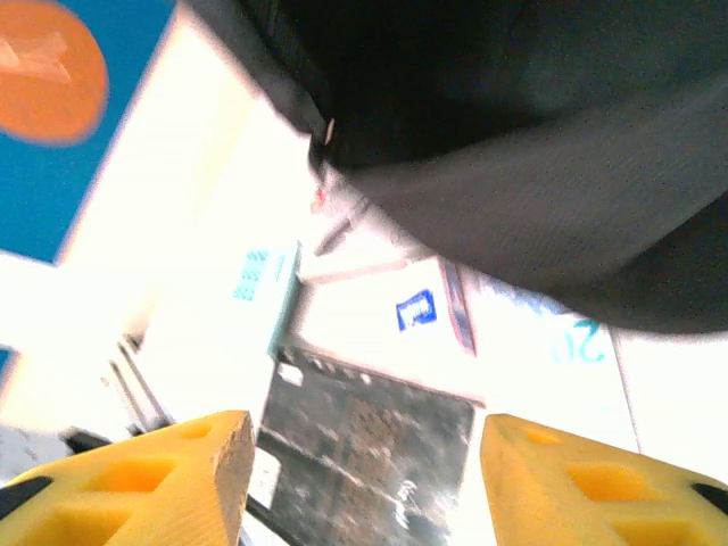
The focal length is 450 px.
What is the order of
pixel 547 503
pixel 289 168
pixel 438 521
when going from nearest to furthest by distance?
pixel 547 503 < pixel 438 521 < pixel 289 168

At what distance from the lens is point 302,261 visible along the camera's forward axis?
1.428 feet

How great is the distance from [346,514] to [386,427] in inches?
2.74

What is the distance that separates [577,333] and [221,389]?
36.5 cm

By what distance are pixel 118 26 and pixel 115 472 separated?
671 mm

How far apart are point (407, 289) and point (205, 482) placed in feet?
0.950

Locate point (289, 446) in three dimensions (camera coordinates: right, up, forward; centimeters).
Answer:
(-6.0, -14.8, 37.6)

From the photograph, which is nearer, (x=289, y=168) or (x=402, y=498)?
(x=402, y=498)

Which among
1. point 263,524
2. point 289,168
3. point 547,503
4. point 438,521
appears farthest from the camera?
point 289,168

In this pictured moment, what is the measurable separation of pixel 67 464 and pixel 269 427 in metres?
0.351

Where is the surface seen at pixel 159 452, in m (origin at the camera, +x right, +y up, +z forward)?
(-0.033, -0.030, 0.072)

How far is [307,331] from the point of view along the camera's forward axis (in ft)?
1.364

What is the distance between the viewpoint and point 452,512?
27.4 centimetres

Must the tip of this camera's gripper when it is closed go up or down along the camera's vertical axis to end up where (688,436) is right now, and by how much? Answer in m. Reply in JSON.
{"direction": "down", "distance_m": 0.047}

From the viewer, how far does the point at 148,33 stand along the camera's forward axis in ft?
1.959

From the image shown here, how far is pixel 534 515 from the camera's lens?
0.221 ft

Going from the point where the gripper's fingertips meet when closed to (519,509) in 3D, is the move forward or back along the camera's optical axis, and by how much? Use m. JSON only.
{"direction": "back", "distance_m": 0.021}

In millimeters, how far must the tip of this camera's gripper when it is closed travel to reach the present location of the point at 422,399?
226

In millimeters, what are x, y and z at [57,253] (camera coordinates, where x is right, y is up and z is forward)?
(-417, 25, 608)

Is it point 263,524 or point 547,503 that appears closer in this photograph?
point 547,503

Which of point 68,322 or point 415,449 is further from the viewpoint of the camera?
point 68,322

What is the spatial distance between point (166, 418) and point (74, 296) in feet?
0.822

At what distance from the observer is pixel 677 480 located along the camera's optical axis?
0.064 meters

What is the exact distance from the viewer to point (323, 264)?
1.280ft

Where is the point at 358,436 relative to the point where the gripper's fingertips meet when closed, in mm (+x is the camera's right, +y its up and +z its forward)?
(-3, -90, 241)

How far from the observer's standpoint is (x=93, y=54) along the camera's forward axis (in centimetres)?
56.5

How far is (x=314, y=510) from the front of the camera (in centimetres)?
33.9
